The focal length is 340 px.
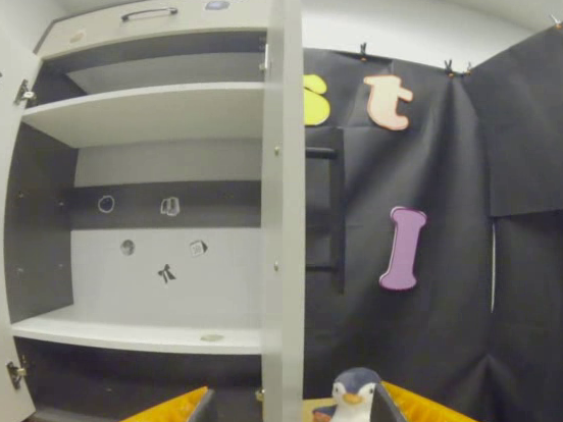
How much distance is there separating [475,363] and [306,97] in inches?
48.61

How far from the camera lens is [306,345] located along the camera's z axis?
0.974m

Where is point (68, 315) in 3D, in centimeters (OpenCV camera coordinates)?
(-47.8, 24.1, 58.0)

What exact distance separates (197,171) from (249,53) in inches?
13.25

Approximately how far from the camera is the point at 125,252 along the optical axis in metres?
0.733

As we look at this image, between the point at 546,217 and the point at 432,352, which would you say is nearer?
the point at 546,217

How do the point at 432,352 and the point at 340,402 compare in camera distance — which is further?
the point at 432,352

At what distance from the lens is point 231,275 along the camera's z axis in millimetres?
746

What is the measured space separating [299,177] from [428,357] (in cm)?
106.2

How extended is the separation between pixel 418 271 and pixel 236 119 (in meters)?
0.776

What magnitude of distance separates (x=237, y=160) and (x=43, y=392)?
0.763 m

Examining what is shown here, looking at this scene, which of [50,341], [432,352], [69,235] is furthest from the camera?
[432,352]

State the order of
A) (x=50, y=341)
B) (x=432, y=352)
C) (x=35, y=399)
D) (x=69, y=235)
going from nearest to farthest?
(x=35, y=399), (x=50, y=341), (x=69, y=235), (x=432, y=352)

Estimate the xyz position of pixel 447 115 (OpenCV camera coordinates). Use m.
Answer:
(0.608, -0.430, 1.071)

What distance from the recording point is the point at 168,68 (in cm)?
63.8

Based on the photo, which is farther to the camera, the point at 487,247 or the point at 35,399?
the point at 487,247

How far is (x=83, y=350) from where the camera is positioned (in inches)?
26.65

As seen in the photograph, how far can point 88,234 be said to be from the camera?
0.725 meters

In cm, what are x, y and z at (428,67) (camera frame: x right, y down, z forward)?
(57.4, -67.9, 110.4)

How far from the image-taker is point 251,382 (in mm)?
699

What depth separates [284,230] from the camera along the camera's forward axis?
213 mm

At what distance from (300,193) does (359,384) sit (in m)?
0.519

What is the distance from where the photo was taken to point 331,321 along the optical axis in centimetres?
97.9
